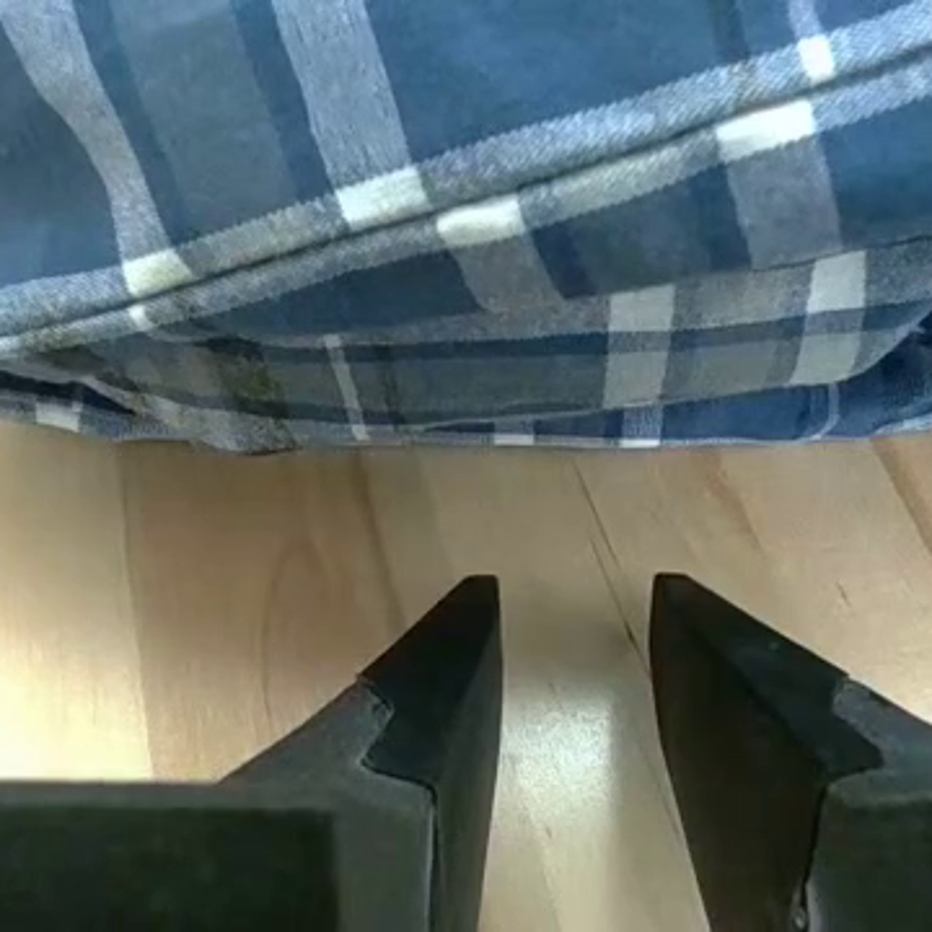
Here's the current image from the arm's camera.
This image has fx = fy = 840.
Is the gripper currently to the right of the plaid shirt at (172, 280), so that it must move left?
yes
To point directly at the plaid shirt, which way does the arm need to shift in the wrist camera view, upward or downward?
up
